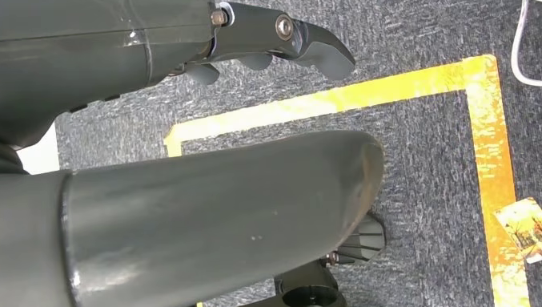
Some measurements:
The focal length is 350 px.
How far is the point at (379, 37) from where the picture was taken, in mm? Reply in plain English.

Approximately 657 mm.

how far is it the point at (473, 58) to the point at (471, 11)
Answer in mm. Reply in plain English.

Close to 78 mm.

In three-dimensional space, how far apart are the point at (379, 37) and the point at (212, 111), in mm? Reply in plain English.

About 428 mm apart.

